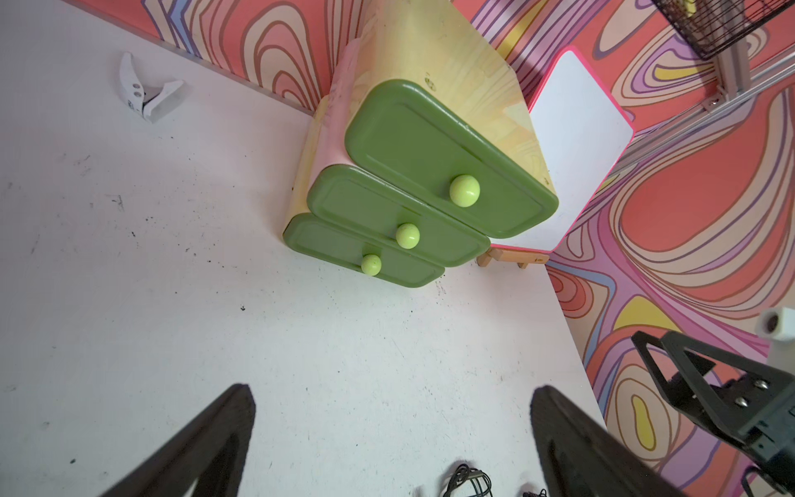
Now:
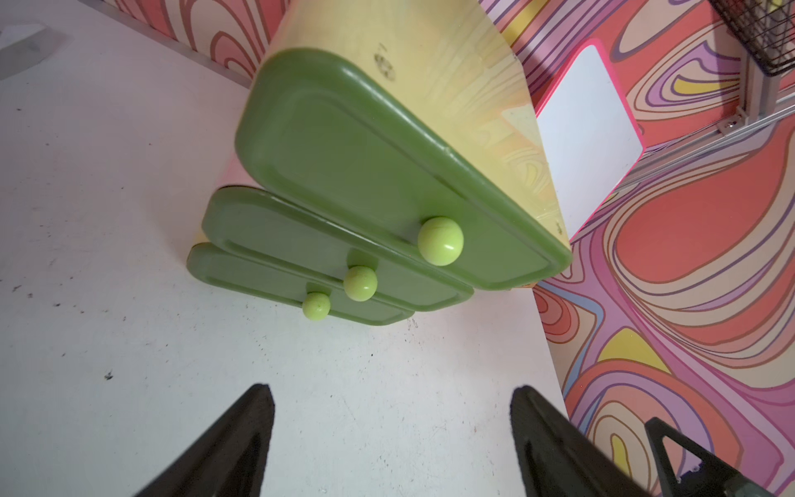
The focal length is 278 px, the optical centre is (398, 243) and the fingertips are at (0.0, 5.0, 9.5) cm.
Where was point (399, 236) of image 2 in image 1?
[436, 193]
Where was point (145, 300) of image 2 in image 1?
[257, 261]
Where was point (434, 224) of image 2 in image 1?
[460, 179]
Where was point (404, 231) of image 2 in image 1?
[440, 189]
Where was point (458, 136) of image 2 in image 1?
[474, 121]
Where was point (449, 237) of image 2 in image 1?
[470, 186]
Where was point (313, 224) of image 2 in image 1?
[378, 191]
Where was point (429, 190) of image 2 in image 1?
[457, 156]
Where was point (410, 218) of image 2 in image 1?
[444, 178]
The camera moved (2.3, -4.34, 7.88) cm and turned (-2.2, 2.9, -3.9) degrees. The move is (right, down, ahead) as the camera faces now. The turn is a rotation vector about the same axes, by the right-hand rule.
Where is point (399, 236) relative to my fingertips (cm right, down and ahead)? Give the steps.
Match in image 1: (436, 193)
Lens distortion: small, but non-square pixels can throw off triangulation
Depth by eye ≈ 16.4 cm
Right of the camera = (x - centre x) · depth / focal length = (399 - 398) · 16.4 / 278 = 0.1 cm
Down from the camera = (y - centre y) · depth / focal length = (236 - 243) · 16.4 / 278 = -0.4 cm
From the fingertips = (right, down, depth) - fingertips = (0.1, -0.4, 16.4) - (0.0, 5.0, 9.5) = (0.1, -5.4, 6.9) cm
Between the fingers? no
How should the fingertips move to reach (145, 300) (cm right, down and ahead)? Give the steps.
Match in image 1: (257, 261)
Lens distortion: small
With the camera's turn undone = (257, 261) rotated by (2.2, -2.9, 3.9) degrees = (238, 240)
Disparity in x = 238 - 145 = 93 px
Pixels from centre = 238 - 398 = -160 px
Depth = (focal length · move right - pixels from centre · move ahead) / disparity = (278 · 2.3 - (-160) · 7.88) / 93 = (639.4 - (-1260.8)) / 93 = 1900.2 / 93 = 20.4 cm
Right of the camera ≈ -18.7 cm
Down from the camera ≈ 3.9 cm
From the fingertips = (right, down, depth) - fingertips = (-18.7, 3.9, 20.4) - (0.0, 5.0, 9.5) = (-18.7, -1.1, 10.9) cm
Between the fingers? no
